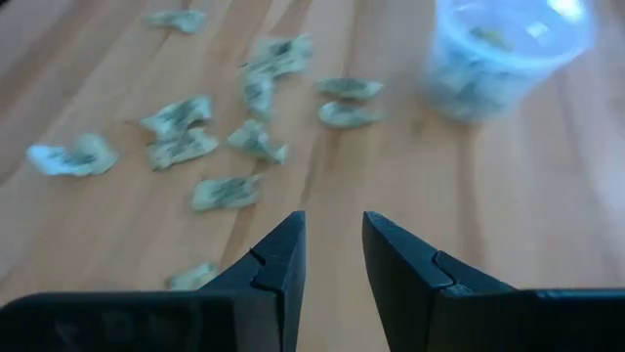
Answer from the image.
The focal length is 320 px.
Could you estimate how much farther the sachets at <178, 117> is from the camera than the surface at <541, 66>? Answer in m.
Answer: 0.065 m
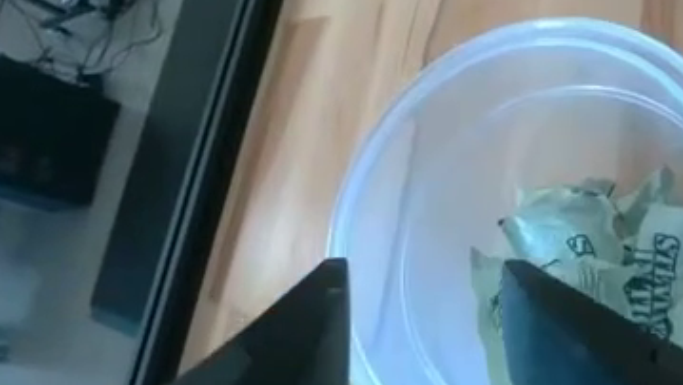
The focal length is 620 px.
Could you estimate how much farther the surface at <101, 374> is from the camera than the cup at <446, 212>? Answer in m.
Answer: 1.870 m
